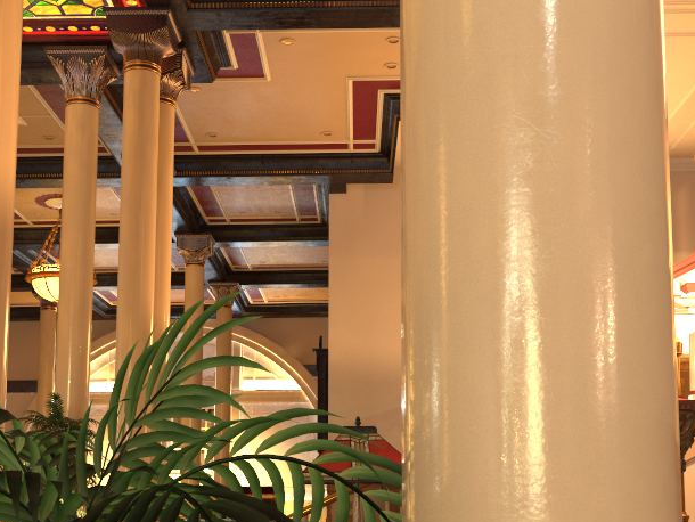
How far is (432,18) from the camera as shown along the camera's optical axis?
4.24 ft

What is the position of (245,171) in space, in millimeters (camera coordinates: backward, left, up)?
(-15108, 1530, 1312)

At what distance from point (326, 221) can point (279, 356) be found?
8.69 meters

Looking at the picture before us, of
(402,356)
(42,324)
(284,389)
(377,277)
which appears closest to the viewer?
(402,356)

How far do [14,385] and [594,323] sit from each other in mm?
27241

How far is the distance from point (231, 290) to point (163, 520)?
2131cm

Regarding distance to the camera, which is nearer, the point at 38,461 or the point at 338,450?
the point at 38,461

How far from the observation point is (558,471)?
1.09m

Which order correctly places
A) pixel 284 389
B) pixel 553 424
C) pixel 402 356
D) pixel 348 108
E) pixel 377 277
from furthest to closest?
pixel 284 389 → pixel 377 277 → pixel 348 108 → pixel 402 356 → pixel 553 424

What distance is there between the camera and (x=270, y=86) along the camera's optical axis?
12696mm

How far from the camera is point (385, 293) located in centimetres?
1560

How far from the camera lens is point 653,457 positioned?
113 centimetres

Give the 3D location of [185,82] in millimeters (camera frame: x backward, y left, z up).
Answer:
(-11042, 1773, 1903)

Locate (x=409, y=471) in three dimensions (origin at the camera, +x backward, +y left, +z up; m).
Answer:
(-1.22, -0.08, -0.26)

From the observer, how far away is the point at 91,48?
35.6 feet

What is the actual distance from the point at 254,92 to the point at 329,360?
14.8ft

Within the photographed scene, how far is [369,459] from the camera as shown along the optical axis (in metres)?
1.32

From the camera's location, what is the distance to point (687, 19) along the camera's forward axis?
11.3 meters

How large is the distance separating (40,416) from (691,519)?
6366 mm

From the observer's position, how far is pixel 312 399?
26.1 meters

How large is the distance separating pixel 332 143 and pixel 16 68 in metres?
8.79

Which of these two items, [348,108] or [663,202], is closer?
[663,202]

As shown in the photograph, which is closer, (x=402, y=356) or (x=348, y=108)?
(x=402, y=356)
